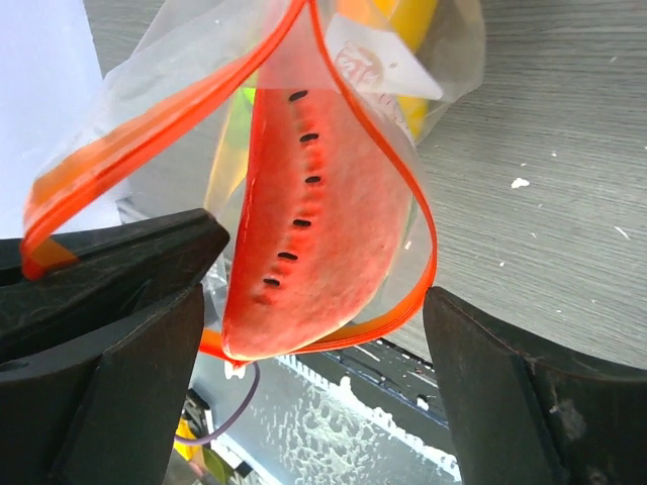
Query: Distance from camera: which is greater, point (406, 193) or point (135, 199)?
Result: Point (135, 199)
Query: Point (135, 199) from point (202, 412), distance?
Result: About 17.0 in
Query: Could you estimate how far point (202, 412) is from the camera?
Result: About 30.7 in
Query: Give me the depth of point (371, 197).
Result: About 6.4 in
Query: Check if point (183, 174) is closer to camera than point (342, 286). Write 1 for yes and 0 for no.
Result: 0
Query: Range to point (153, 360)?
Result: About 4.1 in
